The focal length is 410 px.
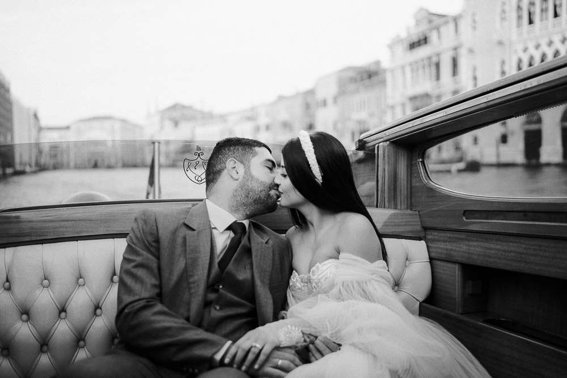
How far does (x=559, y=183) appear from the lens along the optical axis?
173 cm

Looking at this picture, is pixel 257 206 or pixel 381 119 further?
pixel 381 119

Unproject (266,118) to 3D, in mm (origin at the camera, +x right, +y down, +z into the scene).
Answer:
(-1169, -4792, 27469)

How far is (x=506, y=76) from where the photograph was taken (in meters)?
1.61

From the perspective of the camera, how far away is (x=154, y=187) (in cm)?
236

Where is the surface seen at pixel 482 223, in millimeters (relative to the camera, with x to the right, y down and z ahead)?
(892, 155, 1824)

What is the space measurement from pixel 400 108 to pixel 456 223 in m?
28.7

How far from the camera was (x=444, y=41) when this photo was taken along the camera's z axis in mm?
27359

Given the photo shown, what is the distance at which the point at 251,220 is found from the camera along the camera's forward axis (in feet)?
6.08

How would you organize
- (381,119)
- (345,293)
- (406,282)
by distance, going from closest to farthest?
1. (345,293)
2. (406,282)
3. (381,119)

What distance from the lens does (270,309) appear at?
158 cm

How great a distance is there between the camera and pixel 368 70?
3017 centimetres

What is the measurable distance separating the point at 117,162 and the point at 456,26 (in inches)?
1141

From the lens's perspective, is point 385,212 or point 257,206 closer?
point 257,206

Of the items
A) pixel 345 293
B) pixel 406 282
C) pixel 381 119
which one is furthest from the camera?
pixel 381 119

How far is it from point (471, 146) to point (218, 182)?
174 cm

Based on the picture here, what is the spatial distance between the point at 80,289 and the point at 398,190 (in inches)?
66.8

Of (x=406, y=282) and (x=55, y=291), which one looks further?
(x=406, y=282)

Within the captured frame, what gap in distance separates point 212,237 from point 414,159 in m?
1.31

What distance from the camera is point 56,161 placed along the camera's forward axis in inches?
101

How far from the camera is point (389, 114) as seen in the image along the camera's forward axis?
29.1 m

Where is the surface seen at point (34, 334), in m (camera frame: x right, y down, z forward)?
(-1.01, 0.59, 1.64)

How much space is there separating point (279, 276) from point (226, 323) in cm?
31
